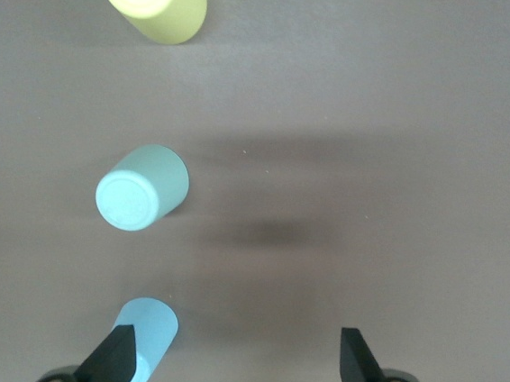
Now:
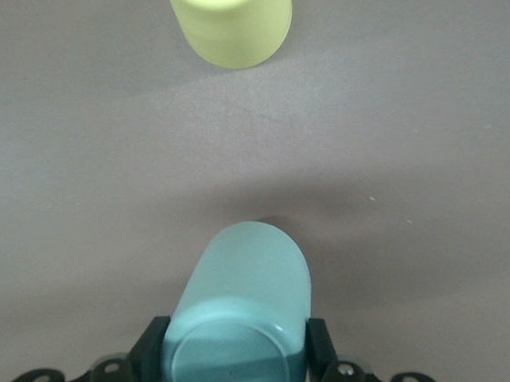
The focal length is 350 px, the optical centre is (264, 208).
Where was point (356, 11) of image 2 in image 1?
[250, 20]
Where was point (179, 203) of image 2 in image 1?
[113, 130]
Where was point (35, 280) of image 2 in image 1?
[3, 167]
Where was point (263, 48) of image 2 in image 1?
[178, 36]
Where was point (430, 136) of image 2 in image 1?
[287, 117]
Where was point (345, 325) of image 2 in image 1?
[217, 233]
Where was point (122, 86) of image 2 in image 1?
[79, 38]
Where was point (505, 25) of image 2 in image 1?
[345, 52]
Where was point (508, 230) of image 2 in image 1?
[329, 188]
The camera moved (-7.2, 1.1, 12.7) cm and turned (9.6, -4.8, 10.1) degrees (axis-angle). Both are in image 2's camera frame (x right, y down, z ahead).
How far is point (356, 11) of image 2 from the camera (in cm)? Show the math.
Same point in image 1: (250, 20)
Lens distortion: small
Corrected for the turn = (250, 20) rotated by (-9.6, 4.8, -10.1) degrees = (254, 93)
Parallax in x = 254 - 356 = -102 px
Pixels from centre = 254 - 264 = -10 px
Depth = (focal length * move right - pixels from centre * move ahead) / parallax = (350 * (-7.2) - (-10) * 12.7) / (-102) = (-2520 - (-127)) / (-102) = -2393 / (-102) = 23.5 cm
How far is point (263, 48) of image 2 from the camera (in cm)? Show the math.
Same point in image 1: (178, 36)
Lens distortion: small
Corrected for the turn = (178, 36) rotated by (-9.6, 4.8, -10.1) degrees = (191, 120)
Parallax in x = 191 - 263 = -72 px
Pixels from centre = 191 - 264 = -73 px
Depth = (focal length * move right - pixels from centre * move ahead) / parallax = (350 * (-7.2) - (-73) * 12.7) / (-72) = (-2520 - (-927.1)) / (-72) = -1592.9 / (-72) = 22.1 cm
